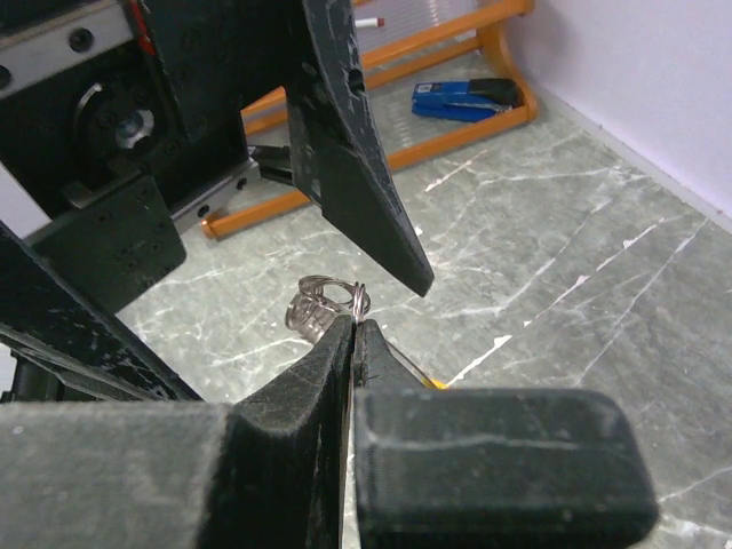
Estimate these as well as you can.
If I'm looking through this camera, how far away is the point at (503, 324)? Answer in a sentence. The point at (503, 324) sits about 52.0 cm away.
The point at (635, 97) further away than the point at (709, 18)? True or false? True
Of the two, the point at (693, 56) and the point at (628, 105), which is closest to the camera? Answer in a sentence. The point at (693, 56) is closer.
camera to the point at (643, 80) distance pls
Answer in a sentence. The point at (643, 80) sits about 51.3 cm away.
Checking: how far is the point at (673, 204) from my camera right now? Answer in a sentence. It's 54.2 cm away.
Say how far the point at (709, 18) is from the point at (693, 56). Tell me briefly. 3.9 cm
